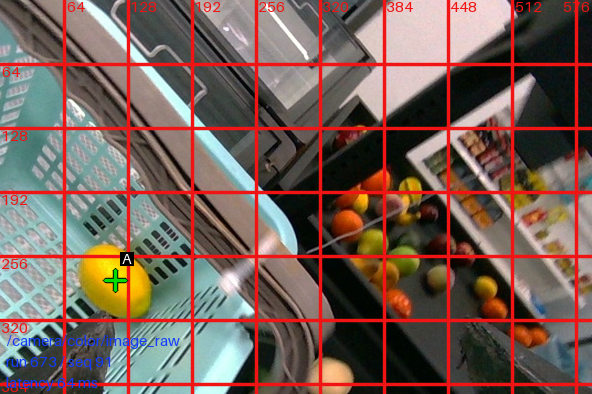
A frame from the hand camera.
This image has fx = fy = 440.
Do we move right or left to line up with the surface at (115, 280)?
left
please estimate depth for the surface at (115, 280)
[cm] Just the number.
41.2
